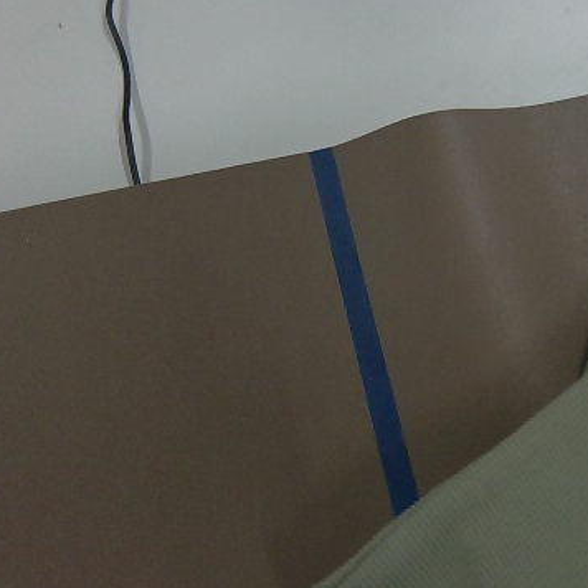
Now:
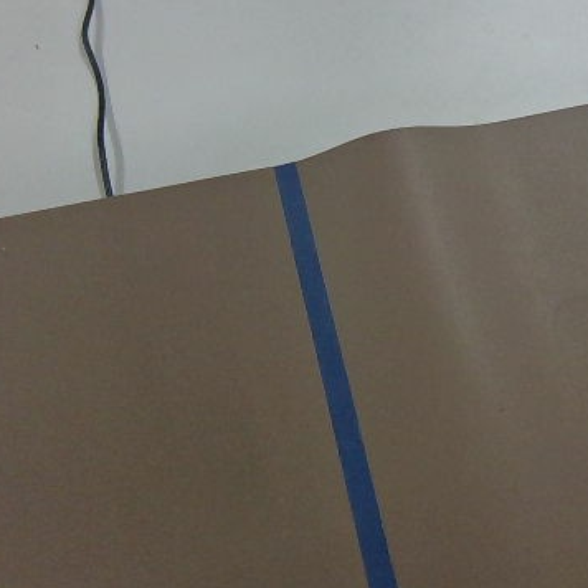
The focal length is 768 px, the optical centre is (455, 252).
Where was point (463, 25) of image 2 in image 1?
[501, 0]
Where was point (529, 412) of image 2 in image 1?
[582, 415]
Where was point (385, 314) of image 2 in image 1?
[428, 310]
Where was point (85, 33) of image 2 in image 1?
[109, 12]
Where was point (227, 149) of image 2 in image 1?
[256, 132]
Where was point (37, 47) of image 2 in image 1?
[60, 26]
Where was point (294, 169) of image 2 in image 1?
[331, 154]
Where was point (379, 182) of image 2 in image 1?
[419, 168]
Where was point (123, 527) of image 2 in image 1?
[154, 536]
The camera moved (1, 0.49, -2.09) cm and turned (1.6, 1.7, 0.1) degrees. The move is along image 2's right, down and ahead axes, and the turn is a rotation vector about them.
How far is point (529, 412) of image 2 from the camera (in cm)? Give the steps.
In image 1: (582, 415)
Lens distortion: small
Without the rotation = (582, 415) rotated by (-1.6, -1.7, -0.1) degrees = (560, 437)
Shift in x = 560 - 529 = 31 px
Pixels from centre = 560 - 455 = 105 px
Depth = (focal length * move right - pixels from centre * move ahead) / shift = (768 * 1 - 105 * (-2.09)) / 31 = (768 - (-219.45)) / 31 = 987.45 / 31 = 31.9 cm
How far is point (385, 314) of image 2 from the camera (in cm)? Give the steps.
In image 1: (428, 310)
Lens distortion: small
Without the rotation = (428, 310) rotated by (-1.6, -1.7, -0.1) degrees = (405, 332)
Shift in x = 405 - 385 = 20 px
Pixels from centre = 405 - 455 = -50 px
Depth = (focal length * move right - pixels from centre * move ahead) / shift = (768 * 1 - (-50) * (-2.09)) / 20 = (768 - 104.5) / 20 = 663.5 / 20 = 33.2 cm
